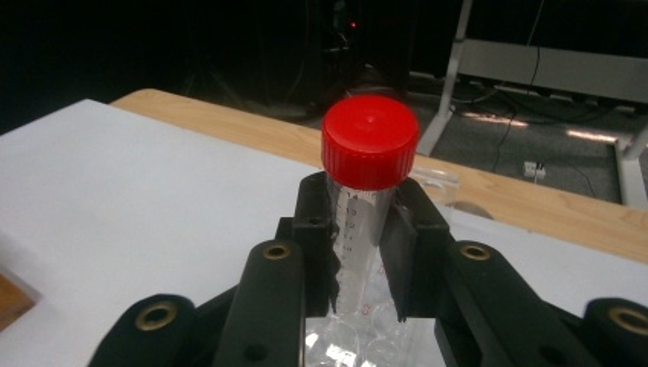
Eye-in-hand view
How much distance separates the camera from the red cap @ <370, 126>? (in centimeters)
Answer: Close to 5.9 centimeters.
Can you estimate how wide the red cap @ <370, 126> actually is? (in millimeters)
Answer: Probably around 16 millimeters.
